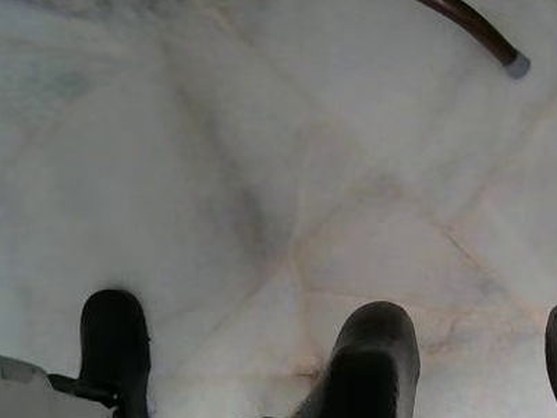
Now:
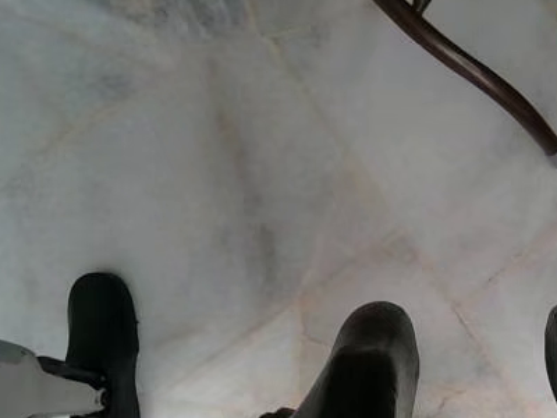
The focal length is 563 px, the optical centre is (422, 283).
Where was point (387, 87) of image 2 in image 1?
[338, 34]
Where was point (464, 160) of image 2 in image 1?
[426, 90]
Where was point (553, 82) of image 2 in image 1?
[497, 0]
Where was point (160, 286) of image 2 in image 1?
[154, 267]
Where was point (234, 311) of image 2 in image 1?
[231, 277]
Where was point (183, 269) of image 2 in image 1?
[173, 247]
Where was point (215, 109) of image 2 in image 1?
[175, 86]
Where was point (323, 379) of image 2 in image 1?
on the gripper
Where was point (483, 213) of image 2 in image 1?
[455, 137]
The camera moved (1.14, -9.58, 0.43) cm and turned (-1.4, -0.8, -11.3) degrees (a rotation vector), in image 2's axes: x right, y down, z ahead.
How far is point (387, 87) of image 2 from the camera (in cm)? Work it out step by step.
Match in image 1: (338, 34)
Lens distortion: small
With the camera's turn undone = (338, 34) rotated by (1.4, 0.8, 11.3) degrees = (397, 7)
Parallax in y = 7 - 87 = -80 px
Pixels from centre = 7 - 283 = -276 px
Depth = (focal length * move down - pixels from centre * move ahead) / parallax = (563 * (-9.58) - (-276) * 0.43) / (-80) = (-5393.54 - (-118.68)) / (-80) = -5274.86 / (-80) = 65.9 cm
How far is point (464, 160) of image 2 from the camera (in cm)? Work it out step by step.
Match in image 1: (426, 90)
Lens distortion: small
With the camera's turn undone = (426, 90) rotated by (1.4, 0.8, 11.3) degrees = (473, 80)
Parallax in y = 80 - 160 = -80 px
Pixels from centre = 80 - 283 = -203 px
Depth = (focal length * move down - pixels from centre * move ahead) / parallax = (563 * (-9.58) - (-203) * 0.43) / (-80) = (-5393.54 - (-87.29)) / (-80) = -5306.25 / (-80) = 66.3 cm
